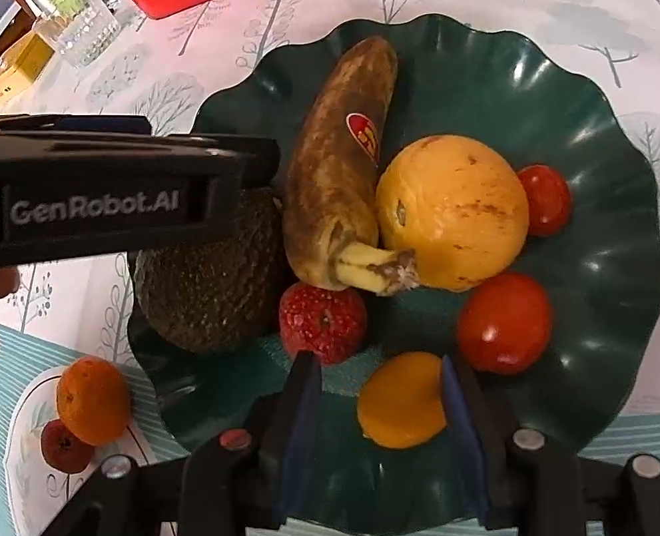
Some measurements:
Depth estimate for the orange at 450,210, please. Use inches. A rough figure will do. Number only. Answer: 4
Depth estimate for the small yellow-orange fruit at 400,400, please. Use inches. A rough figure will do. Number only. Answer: 5
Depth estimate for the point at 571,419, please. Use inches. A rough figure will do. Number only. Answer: 4
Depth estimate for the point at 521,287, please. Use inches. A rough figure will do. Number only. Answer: 5
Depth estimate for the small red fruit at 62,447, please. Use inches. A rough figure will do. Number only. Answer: 7
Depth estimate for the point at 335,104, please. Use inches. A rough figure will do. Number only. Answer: 7
